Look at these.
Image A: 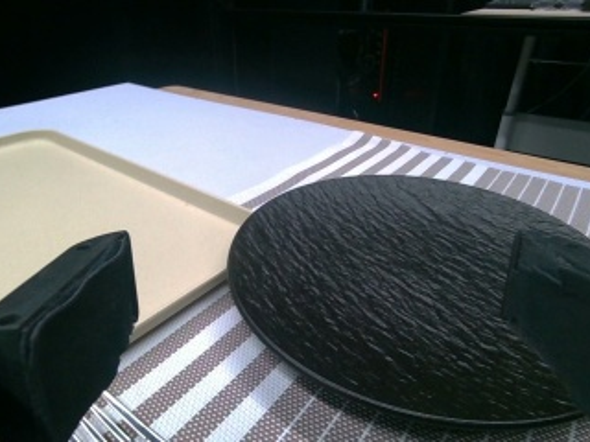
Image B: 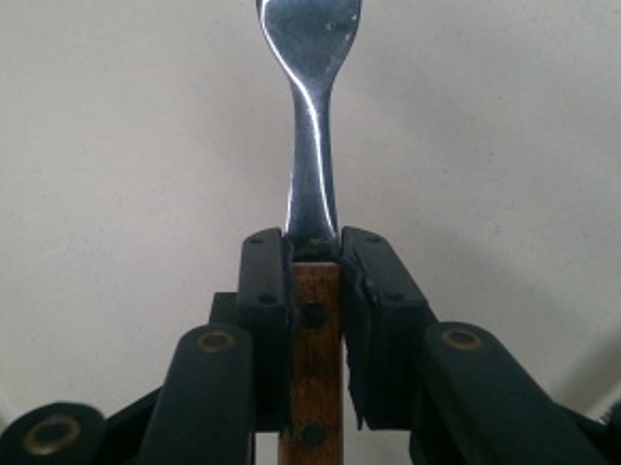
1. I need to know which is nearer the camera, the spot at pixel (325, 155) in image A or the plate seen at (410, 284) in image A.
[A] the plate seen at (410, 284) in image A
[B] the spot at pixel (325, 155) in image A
[A] the plate seen at (410, 284) in image A
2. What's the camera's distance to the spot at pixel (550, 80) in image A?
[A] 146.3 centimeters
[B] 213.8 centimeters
[A] 146.3 centimeters
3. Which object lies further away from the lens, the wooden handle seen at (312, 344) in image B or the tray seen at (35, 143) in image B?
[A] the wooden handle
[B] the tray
[B] the tray
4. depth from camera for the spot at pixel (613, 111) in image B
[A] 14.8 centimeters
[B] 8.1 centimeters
[A] 14.8 centimeters
